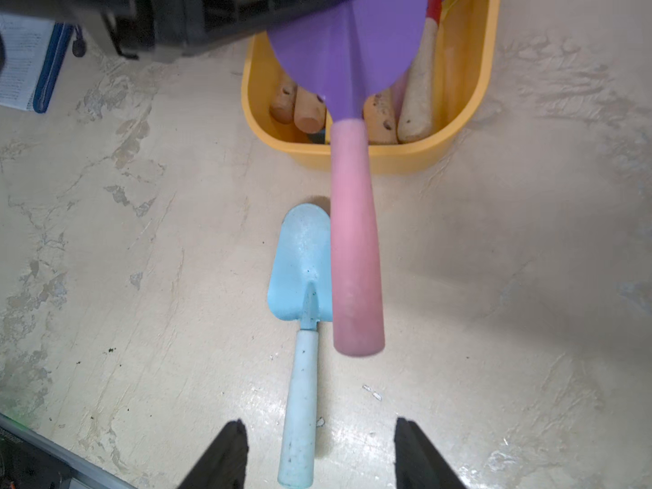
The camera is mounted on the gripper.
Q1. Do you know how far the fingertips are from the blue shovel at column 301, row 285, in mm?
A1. Looks like 170 millimeters.

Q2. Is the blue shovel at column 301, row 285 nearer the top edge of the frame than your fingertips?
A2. Yes.

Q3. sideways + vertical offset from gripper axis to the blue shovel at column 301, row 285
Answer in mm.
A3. You'd move 16 millimeters left and 41 millimeters down.

